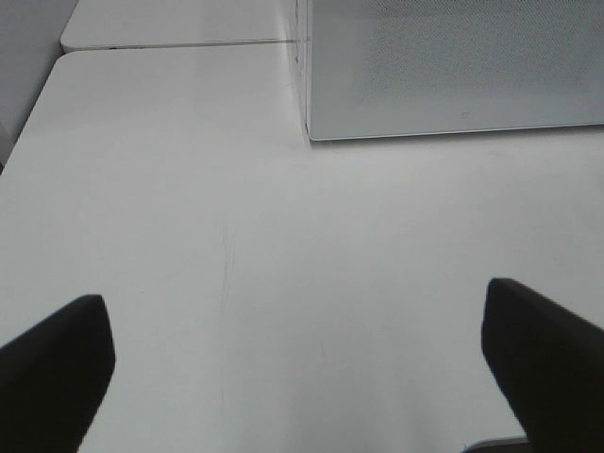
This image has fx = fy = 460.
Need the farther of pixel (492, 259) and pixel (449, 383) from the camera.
pixel (492, 259)

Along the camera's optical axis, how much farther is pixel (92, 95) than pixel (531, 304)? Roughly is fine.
51 centimeters

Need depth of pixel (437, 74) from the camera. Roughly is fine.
48 centimeters

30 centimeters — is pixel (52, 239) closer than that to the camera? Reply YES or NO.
NO

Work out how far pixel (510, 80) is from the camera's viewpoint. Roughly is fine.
49 centimeters

